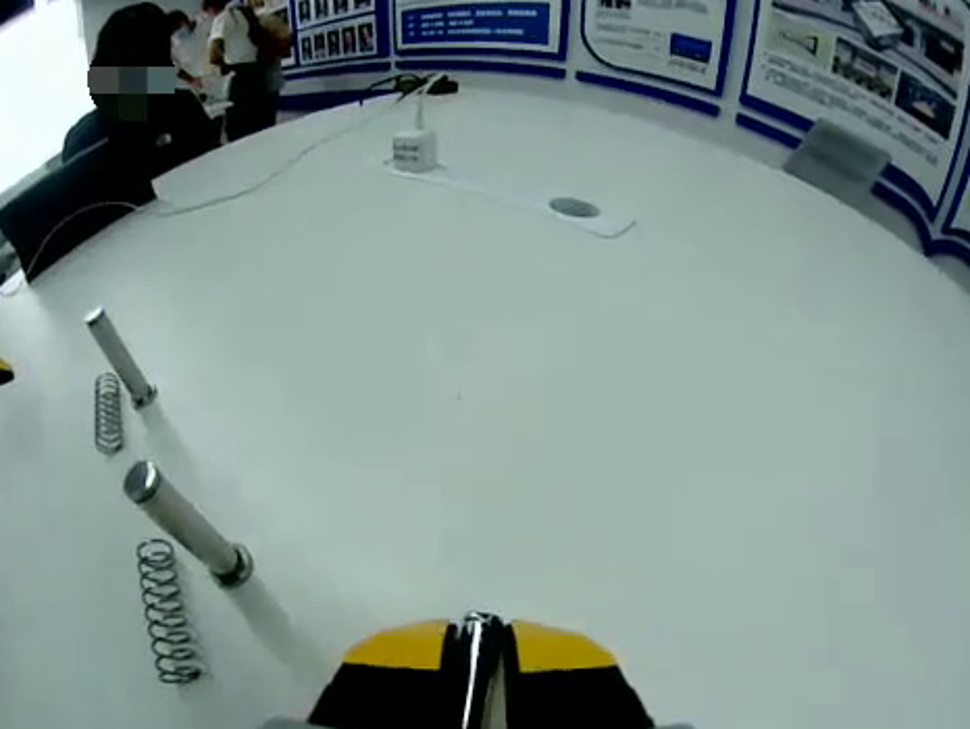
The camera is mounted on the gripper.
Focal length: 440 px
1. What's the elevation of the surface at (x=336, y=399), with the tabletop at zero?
Its height is 0.000 m.
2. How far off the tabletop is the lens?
The camera is at 0.134 m.
